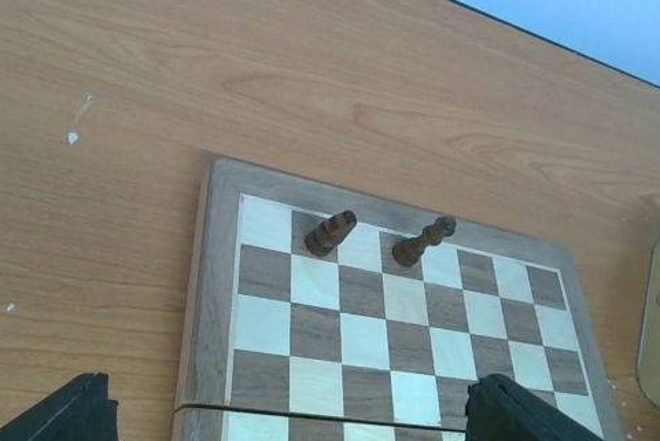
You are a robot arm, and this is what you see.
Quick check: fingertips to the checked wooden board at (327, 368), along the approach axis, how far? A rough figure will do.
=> 15 centimeters
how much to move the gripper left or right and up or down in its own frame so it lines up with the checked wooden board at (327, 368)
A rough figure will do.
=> 2 centimeters right / 12 centimeters down
